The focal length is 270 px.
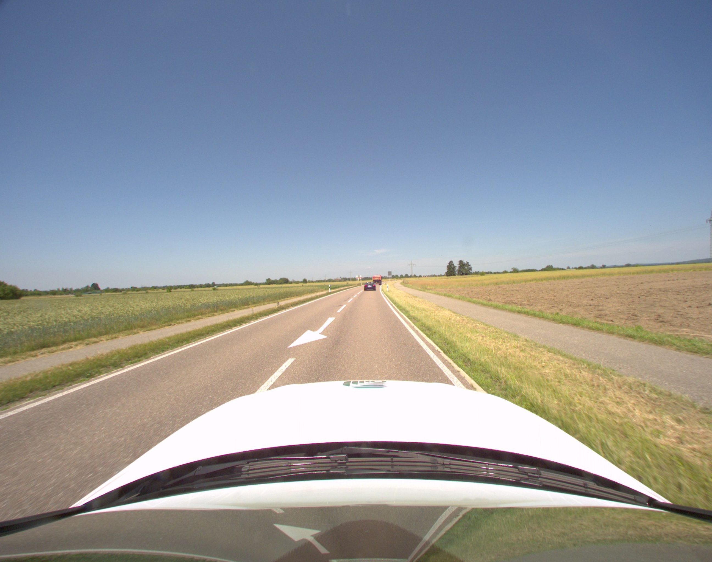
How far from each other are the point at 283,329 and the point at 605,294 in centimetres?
2487

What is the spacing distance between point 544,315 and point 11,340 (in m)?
19.7

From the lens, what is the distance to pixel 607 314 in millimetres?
12010

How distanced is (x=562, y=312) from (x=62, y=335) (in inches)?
853

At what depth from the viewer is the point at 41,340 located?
950cm

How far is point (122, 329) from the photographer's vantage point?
12.2 m

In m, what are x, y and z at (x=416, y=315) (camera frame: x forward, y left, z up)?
(10.82, -2.27, -1.45)

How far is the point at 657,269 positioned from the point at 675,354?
243 feet

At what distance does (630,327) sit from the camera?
8.41 metres

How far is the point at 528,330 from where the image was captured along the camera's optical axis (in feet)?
29.4

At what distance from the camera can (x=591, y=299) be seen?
18.0 metres

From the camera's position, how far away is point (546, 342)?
7.20 meters

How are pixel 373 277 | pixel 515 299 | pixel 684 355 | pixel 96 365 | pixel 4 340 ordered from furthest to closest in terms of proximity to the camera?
pixel 373 277 > pixel 515 299 > pixel 4 340 > pixel 684 355 > pixel 96 365

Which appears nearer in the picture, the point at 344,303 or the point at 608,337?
the point at 608,337

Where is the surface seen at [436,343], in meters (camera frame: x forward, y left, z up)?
(6.41, -1.83, -1.53)

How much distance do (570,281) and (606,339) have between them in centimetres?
4522

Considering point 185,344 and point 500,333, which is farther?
point 500,333

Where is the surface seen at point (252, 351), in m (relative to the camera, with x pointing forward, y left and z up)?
(5.83, 2.37, -1.56)

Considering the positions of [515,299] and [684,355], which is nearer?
[684,355]

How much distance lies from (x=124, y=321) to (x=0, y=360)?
16.7 feet

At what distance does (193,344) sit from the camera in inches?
259

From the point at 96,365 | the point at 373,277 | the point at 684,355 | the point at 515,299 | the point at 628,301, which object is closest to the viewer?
the point at 96,365

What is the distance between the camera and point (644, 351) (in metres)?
6.23
